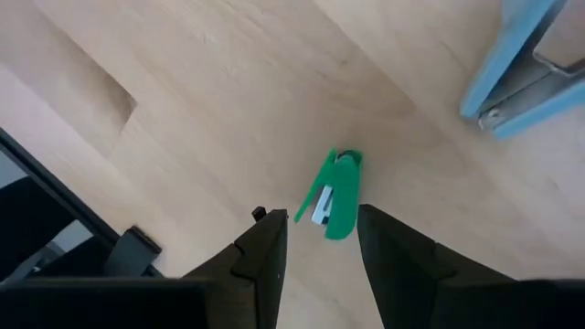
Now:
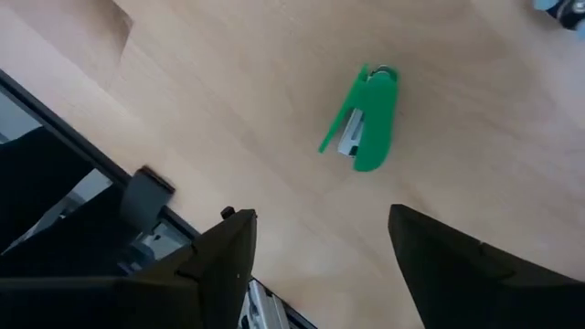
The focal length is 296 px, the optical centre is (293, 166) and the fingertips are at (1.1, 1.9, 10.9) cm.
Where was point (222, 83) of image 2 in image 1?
[211, 157]
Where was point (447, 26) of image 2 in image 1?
[399, 121]
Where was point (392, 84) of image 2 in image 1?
[356, 166]
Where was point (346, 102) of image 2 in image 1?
[318, 179]
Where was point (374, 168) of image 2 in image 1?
[344, 237]
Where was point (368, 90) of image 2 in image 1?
[336, 170]
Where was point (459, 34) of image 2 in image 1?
[409, 128]
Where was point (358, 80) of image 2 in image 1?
[328, 161]
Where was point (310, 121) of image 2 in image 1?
[287, 193]
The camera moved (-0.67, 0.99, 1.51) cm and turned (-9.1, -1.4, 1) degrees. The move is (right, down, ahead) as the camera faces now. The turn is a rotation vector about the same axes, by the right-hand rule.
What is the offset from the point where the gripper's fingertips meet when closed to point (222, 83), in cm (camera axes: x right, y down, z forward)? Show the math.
In image 1: (211, 157)
Lens distortion: small
Without the rotation = (211, 157) rotated by (9.1, 1.4, -1) degrees = (217, 111)
Disparity in y = 111 - 83 = 28 px
Pixels from centre = 111 - 166 = -55 px
Depth = (focal length * move down - pixels from centre * move ahead) / disparity = (296 * 0.99 - (-55) * 1.51) / 28 = (293.04 - (-83.05)) / 28 = 376.09 / 28 = 13.4 cm
Right of the camera = (x - centre x) * depth / focal length = (222 - 293) * 13.4 / 296 = -3.2 cm
Down from the camera = (y - centre y) * depth / focal length = (83 - 166) * 13.4 / 296 = -3.8 cm
From the fingertips = (right, down, depth) - fingertips = (-3.2, -3.8, 13.4) - (1.1, 1.9, 10.9) = (-4.3, -5.7, 2.5) cm
If I closed now, would that point be between the fingertips? no
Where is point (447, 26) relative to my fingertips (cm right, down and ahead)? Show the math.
In image 1: (399, 121)
Lens distortion: small
Without the rotation = (399, 121) rotated by (9.1, 1.4, -1) degrees = (410, 69)
Disparity in y = 69 - 26 = 43 px
Pixels from centre = 69 - 166 = -97 px
Depth = (focal length * move down - pixels from centre * move ahead) / disparity = (296 * 0.99 - (-97) * 1.51) / 43 = (293.04 - (-146.47)) / 43 = 439.51 / 43 = 10.2 cm
Right of the camera = (x - centre x) * depth / focal length = (447 - 293) * 10.2 / 296 = 5.3 cm
Down from the camera = (y - centre y) * depth / focal length = (26 - 166) * 10.2 / 296 = -4.8 cm
From the fingertips = (right, down, depth) - fingertips = (5.3, -4.8, 10.2) - (1.1, 1.9, 10.9) = (4.2, -6.7, -0.7) cm
If I closed now, would that point be between the fingertips? no
